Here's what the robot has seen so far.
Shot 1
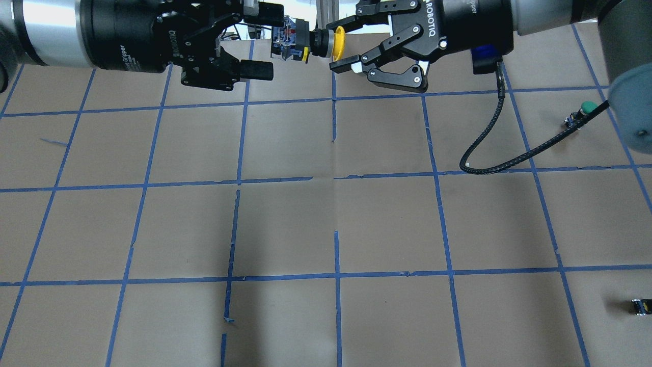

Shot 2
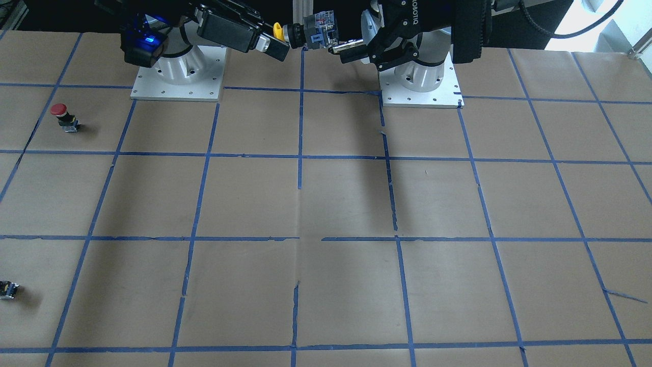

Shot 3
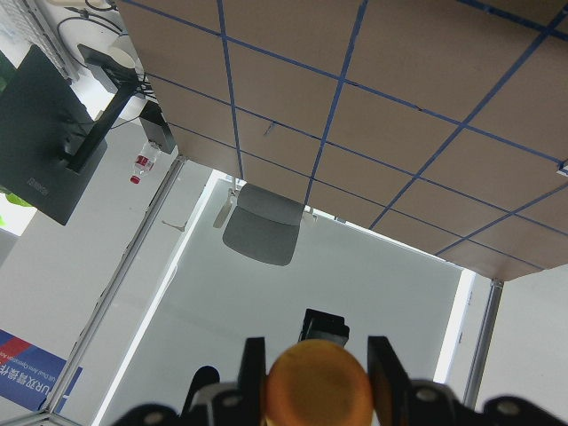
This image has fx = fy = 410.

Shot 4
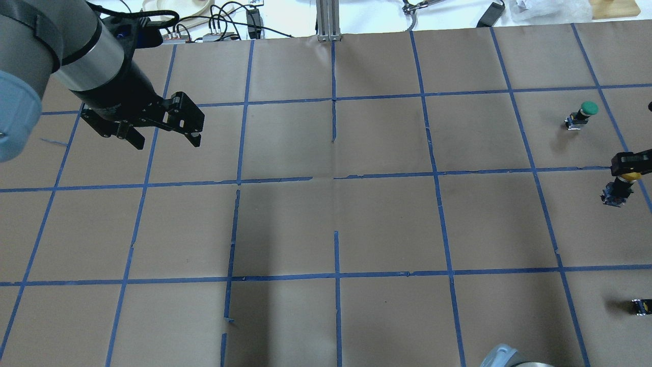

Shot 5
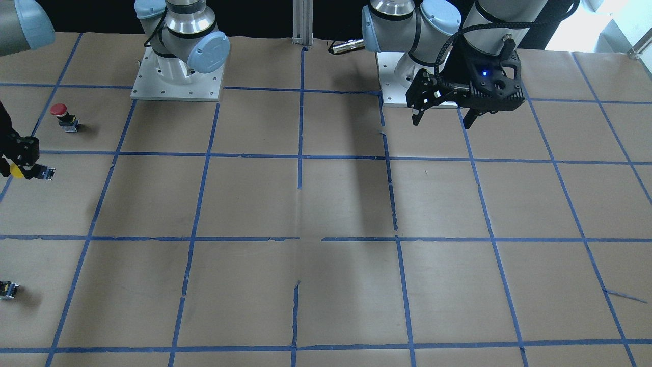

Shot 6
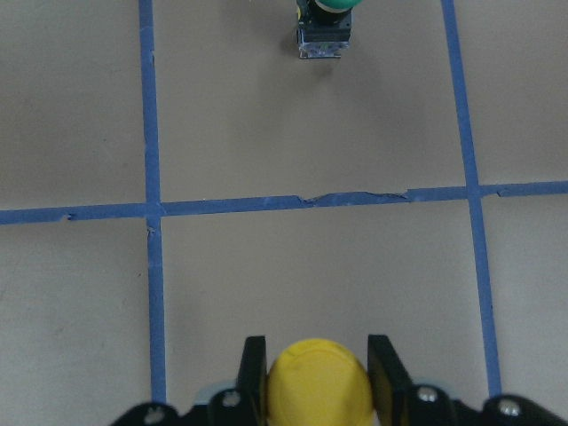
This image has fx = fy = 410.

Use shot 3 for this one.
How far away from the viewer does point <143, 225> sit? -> It's roughly 1389 mm from the lens.
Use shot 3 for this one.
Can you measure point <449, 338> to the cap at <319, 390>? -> roughly 2417 mm
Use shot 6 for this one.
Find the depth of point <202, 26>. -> It's 311 mm away.
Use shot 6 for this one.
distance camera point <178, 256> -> 294 mm.
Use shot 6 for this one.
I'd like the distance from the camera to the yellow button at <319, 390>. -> 142 mm from the camera.
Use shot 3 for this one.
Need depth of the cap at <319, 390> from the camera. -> The camera is 144 mm from the cap at <319, 390>.
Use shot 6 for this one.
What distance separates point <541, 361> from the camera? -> I'd say 305 mm.
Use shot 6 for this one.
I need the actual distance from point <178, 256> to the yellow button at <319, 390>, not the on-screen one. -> About 178 mm apart.
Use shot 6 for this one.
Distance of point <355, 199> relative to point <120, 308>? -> That's roughly 185 mm.
